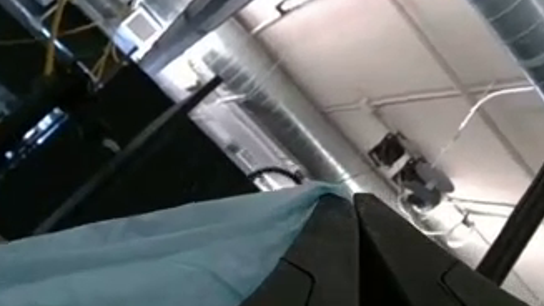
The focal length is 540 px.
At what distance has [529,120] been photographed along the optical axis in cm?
302.4

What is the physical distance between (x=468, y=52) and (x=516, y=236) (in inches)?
95.68

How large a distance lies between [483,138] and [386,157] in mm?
1016

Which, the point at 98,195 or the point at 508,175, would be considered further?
the point at 508,175

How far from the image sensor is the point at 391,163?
14.366ft

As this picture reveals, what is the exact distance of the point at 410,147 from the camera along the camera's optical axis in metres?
4.25

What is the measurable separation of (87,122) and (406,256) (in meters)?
1.24

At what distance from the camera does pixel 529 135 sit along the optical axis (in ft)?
10.24

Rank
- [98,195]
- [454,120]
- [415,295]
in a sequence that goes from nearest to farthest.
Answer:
[415,295] < [98,195] < [454,120]

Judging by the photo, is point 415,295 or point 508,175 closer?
point 415,295

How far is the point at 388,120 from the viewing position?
4171mm

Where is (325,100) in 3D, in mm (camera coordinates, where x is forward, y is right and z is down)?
(4708, 473, -461)

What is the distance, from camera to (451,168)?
4014mm

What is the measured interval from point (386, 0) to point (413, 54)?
16.17 inches

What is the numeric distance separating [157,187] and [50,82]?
5.415ft

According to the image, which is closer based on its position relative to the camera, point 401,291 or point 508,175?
point 401,291

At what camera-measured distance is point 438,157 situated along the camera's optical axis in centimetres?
403.8

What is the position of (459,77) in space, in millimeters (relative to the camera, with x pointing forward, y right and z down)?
(3191, 1143, -459)

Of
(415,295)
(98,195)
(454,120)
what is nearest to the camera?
(415,295)

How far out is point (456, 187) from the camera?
13.623ft

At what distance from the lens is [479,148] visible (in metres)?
3.58

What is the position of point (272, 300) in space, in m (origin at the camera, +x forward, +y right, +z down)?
(0.064, 0.000, 0.017)

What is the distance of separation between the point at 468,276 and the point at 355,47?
3.78 metres
